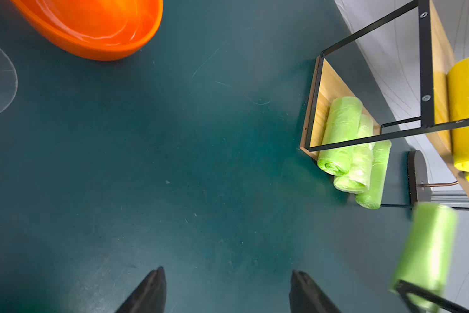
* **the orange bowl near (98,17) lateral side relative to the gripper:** left
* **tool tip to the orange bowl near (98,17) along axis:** 17.2 centimetres
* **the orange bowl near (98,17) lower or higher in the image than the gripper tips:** higher
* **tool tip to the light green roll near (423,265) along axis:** 13.5 centimetres
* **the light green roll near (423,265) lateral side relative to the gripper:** right
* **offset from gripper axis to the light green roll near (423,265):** 26.1 centimetres right, then 15.5 centimetres down
